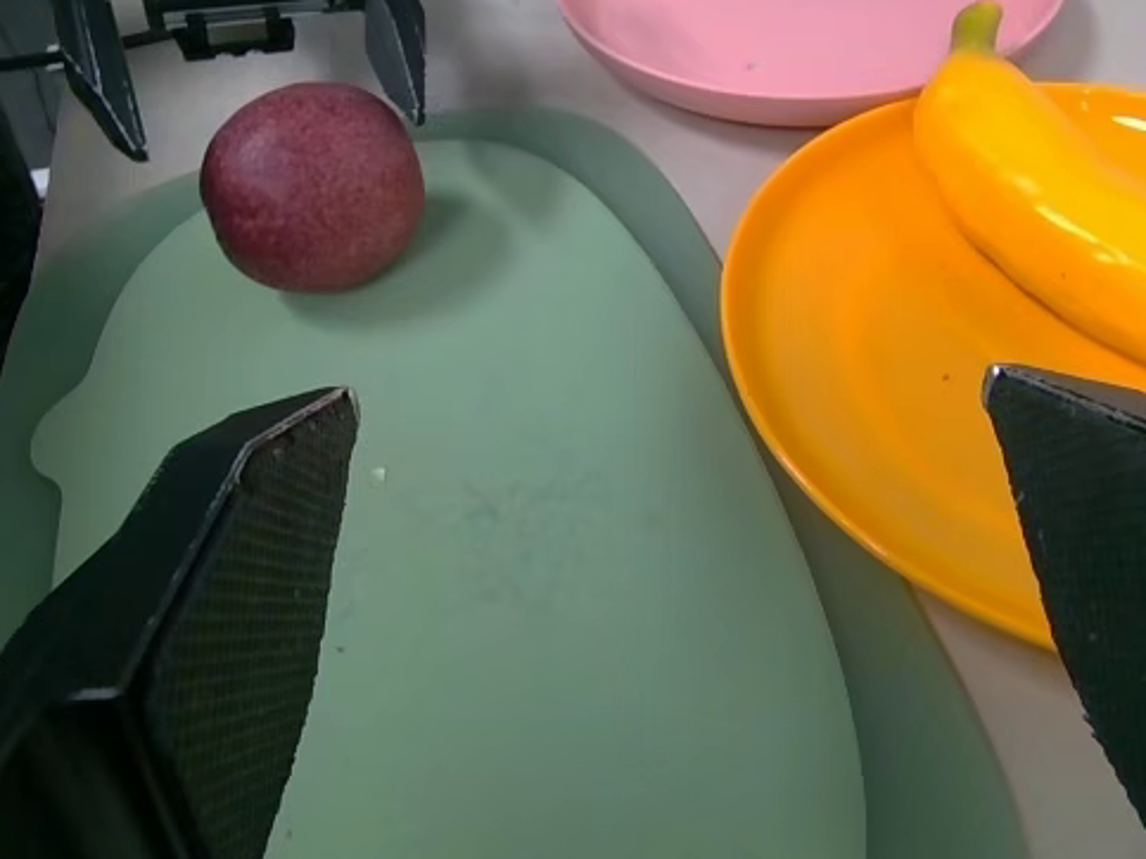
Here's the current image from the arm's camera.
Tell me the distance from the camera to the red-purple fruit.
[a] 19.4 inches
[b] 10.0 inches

[b]

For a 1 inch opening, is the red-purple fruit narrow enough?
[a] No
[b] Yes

[a]

